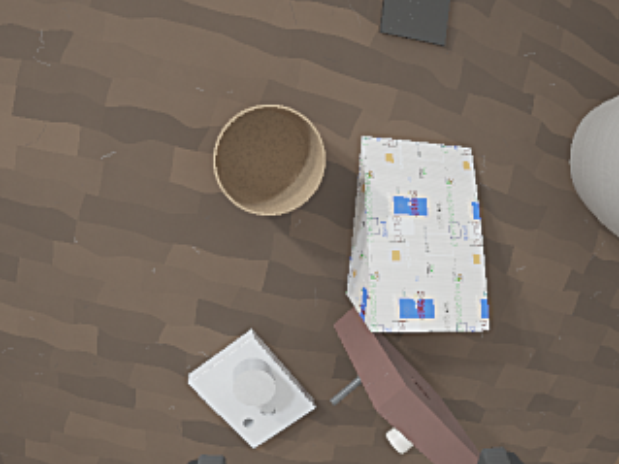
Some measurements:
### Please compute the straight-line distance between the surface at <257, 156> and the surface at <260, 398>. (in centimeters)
approximately 19.1 cm

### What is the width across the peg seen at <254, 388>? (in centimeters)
approximately 3.4 cm

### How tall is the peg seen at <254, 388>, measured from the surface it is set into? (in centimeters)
approximately 1.9 cm

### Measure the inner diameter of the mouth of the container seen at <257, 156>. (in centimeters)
approximately 6.8 cm

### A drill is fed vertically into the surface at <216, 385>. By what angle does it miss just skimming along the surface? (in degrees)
approximately 90 deg

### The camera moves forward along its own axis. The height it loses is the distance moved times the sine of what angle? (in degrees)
approximately 73 deg

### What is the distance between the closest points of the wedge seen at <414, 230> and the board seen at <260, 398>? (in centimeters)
approximately 8.0 cm

